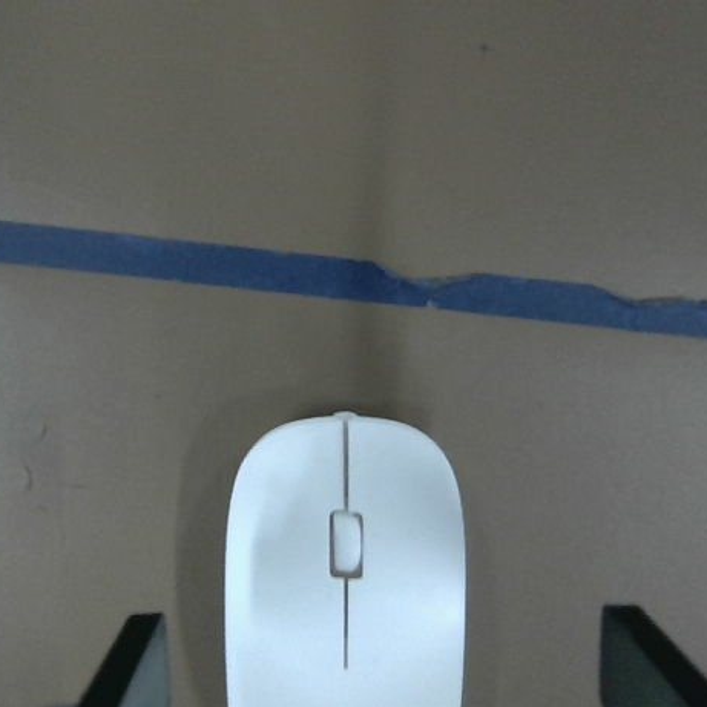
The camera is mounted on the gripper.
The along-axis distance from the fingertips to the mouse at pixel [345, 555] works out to 0.7 cm.
